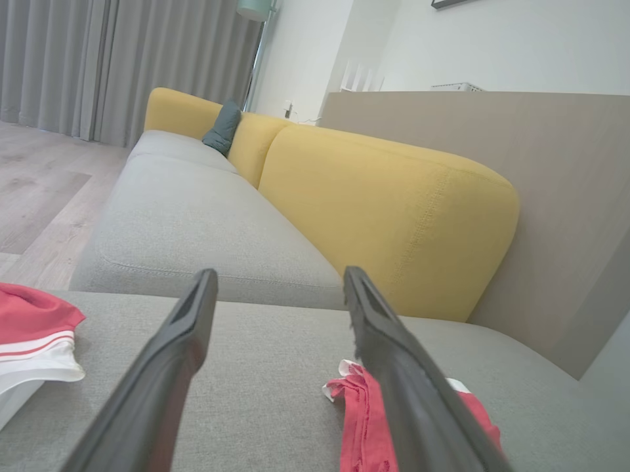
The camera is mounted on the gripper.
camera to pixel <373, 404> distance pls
~262 mm.
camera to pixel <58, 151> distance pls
~2217 mm.
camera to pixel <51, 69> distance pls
~2642 mm.
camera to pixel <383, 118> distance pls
~1379 mm.
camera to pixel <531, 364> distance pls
~575 mm.
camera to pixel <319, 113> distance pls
~1893 mm.
